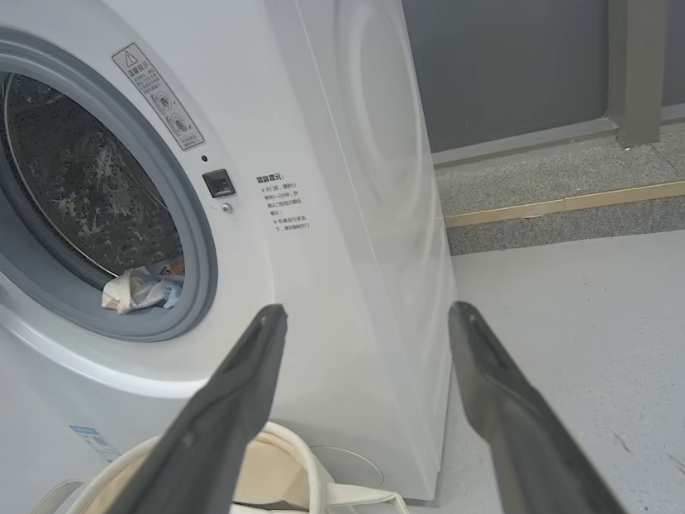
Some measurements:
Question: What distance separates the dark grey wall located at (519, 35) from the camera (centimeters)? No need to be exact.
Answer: 100cm

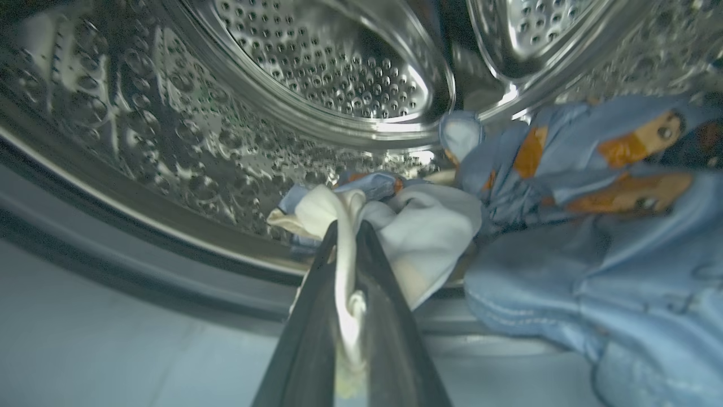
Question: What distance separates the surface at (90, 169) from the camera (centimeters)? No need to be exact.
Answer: 13cm

